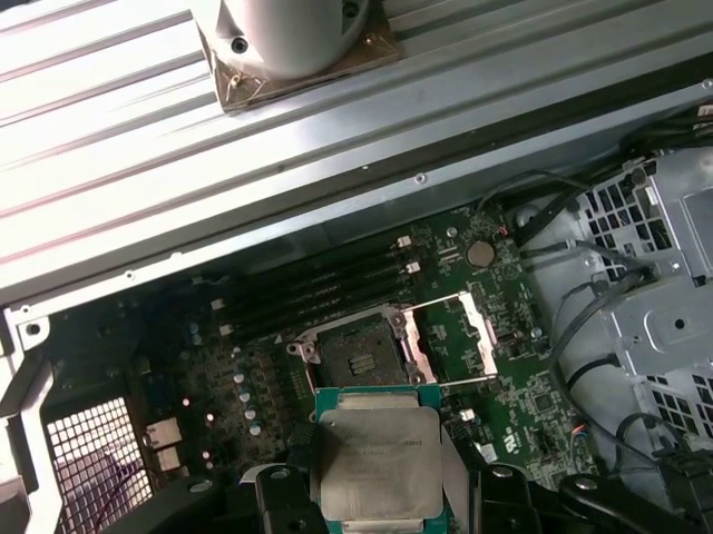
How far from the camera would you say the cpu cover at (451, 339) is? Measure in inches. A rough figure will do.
13 inches

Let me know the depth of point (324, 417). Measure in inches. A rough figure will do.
6 inches

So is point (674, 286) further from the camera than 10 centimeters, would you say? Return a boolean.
true

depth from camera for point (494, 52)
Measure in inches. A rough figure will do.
14 inches

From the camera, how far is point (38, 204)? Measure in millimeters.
368 millimeters

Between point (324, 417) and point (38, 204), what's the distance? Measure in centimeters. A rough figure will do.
35 centimeters

